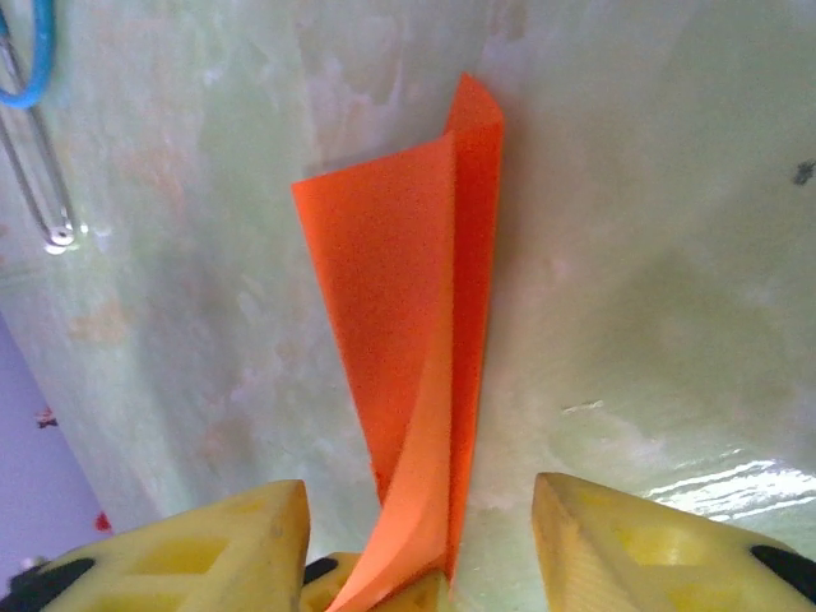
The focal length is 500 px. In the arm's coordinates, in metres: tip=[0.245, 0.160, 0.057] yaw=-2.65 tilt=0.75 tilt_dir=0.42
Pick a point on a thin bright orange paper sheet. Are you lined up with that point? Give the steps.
Thin bright orange paper sheet: at (398, 226)
Spot straight below the gripper: (544, 398)
Error right in the picture ≈ -0.040 m
Error up in the picture ≈ 0.040 m
Picture right, in the arm's axes = (cos(yaw), sin(yaw)) = (cos(-2.65), sin(-2.65)) = (-0.882, -0.472)
Picture up, in the arm's axes = (-sin(yaw), cos(yaw)) = (0.472, -0.882)
Move = error right · picture right + error up · picture up = -0.040 · (-0.882, -0.472) + 0.040 · (0.472, -0.882) = (0.054, -0.016) m
Goal = tip + move = (0.245, 0.160) + (0.054, -0.016) = (0.299, 0.144) m
Length of the move = √(0.054² + (-0.016)²) = 0.056 m
Lined up (within 0.02 m)? 0.056 ≥ 0.02, so no
